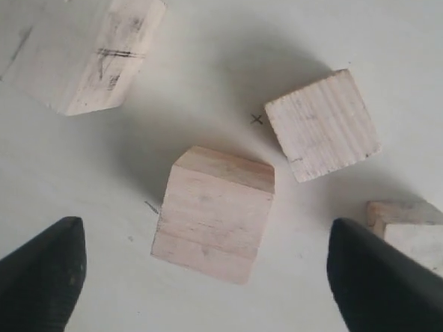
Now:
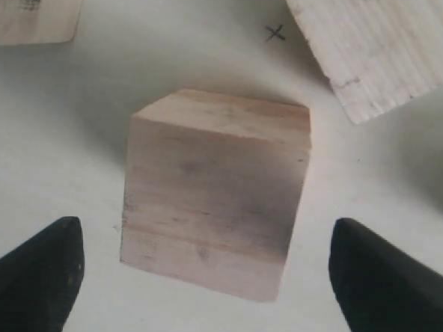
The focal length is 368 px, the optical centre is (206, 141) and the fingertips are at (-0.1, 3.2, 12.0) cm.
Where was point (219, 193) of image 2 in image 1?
[219, 215]
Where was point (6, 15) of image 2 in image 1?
[99, 94]
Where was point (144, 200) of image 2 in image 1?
[173, 215]
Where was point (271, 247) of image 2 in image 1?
[247, 249]
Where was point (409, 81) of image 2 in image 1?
[328, 162]
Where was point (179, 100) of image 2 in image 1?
[195, 155]
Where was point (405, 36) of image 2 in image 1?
[326, 140]
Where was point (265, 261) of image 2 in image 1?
[243, 257]
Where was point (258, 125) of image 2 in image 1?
[245, 177]
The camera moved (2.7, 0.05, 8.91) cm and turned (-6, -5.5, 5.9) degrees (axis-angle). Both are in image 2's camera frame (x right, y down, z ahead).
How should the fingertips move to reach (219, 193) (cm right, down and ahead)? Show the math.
Match in image 1: (219, 215)
Lens distortion: small
With the camera's turn undone = (219, 215) rotated by (6, 5.5, -5.9) degrees = (260, 173)
Disparity in x = 260 − 219 = 41 px
Pixels from centre = 260 − 206 = 54 px
Depth = (focal length × move right − pixels from centre × move ahead) ÷ disparity = (368 × 2.7 − 54 × 8.91) ÷ 41 = (993.6 − 481.14) ÷ 41 = 512.46 ÷ 41 = 12.5 cm
Right of the camera = (x − centre x) × depth ÷ focal length = (219 − 206) × 12.5 ÷ 368 = 0.4 cm
Down from the camera = (y − centre y) × depth ÷ focal length = (193 − 141) × 12.5 ÷ 368 = 1.8 cm
Offset = (right, down, depth) − fingertips = (0.4, 1.8, 12.5) − (-0.1, 3.2, 12.0) = (0.5, -1.4, 0.5) cm
Between the fingers? maybe
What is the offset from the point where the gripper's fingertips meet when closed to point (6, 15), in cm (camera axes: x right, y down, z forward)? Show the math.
Match in image 1: (99, 94)
Lens distortion: small
With the camera's turn undone = (99, 94) rotated by (6, 5.5, -5.9) degrees = (129, 65)
Disparity in x = 129 − 6 = 123 px
Pixels from centre = 129 − 206 = -77 px
Depth = (focal length × move right − pixels from centre × move ahead) ÷ disparity = (368 × 2.7 − (-77) × 8.91) ÷ 123 = (993.6 − (-686.07)) ÷ 123 = 1679.67 ÷ 123 = 13.7 cm
Right of the camera = (x − centre x) × depth ÷ focal length = (6 − 206) × 13.7 ÷ 368 = -7.4 cm
Down from the camera = (y − centre y) × depth ÷ focal length = (15 − 141) × 13.7 ÷ 368 = -4.7 cm
Offset = (right, down, depth) − fingertips = (-7.4, -4.7, 13.7) − (-0.1, 3.2, 12.0) = (-7.3, -7.9, 1.7) cm
Between the fingers? no
